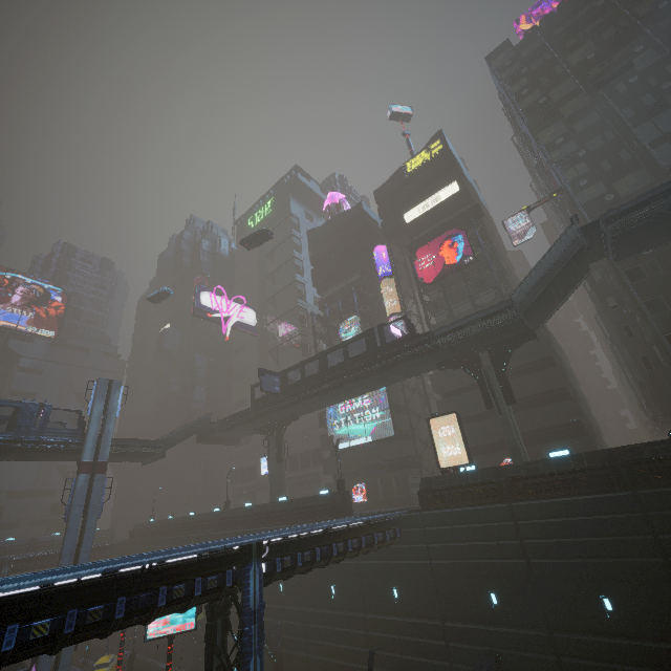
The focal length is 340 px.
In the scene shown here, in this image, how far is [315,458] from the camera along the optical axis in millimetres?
50531

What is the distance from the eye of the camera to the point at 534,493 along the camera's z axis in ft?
64.6

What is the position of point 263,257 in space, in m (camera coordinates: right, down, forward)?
(-16.39, -17.82, 76.56)

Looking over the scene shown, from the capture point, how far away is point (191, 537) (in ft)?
130

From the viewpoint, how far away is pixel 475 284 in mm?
34969

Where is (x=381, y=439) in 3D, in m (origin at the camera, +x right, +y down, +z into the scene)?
(5.22, 11.94, 38.41)

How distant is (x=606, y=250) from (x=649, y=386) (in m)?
13.0

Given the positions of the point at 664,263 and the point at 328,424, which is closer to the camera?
the point at 664,263

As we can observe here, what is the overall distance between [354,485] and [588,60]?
175 feet

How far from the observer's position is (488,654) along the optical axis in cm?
1811

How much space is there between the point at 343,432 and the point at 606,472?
28.3m

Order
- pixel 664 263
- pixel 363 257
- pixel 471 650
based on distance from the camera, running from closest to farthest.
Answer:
pixel 471 650 → pixel 664 263 → pixel 363 257

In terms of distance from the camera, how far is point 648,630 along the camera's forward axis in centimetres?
1530

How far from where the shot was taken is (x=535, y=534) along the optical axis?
738 inches

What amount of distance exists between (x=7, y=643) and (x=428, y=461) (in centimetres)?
3759

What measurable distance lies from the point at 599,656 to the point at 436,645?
8.54 metres

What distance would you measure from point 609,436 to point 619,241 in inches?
2255

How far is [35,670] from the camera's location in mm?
24125

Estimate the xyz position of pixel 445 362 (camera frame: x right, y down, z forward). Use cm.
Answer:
(944, 230, 2891)

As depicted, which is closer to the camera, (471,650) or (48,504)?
(471,650)

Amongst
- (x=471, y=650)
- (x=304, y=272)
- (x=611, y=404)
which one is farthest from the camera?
(x=611, y=404)

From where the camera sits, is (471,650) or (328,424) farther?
(328,424)

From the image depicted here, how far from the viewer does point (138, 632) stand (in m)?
41.6
